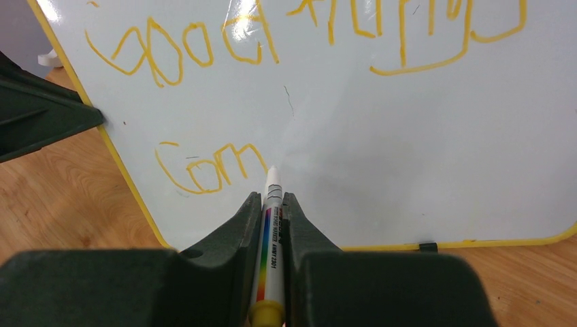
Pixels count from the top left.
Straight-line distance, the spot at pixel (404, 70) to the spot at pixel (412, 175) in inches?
3.0 inches

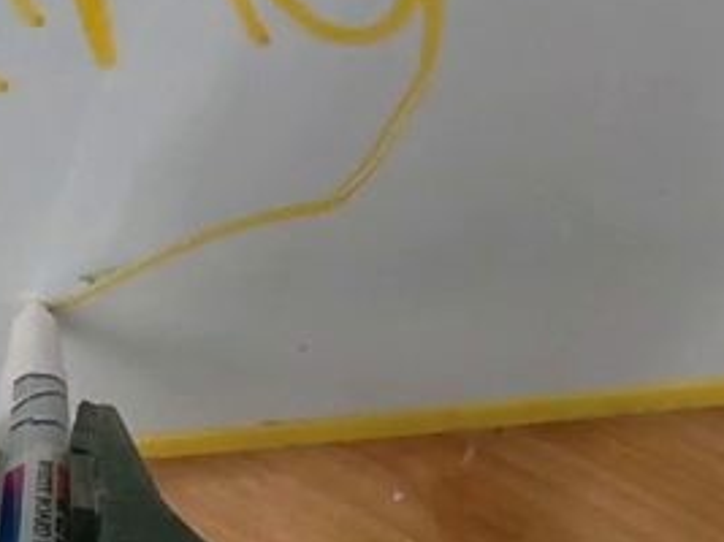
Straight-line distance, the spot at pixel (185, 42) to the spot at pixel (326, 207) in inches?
1.3 inches

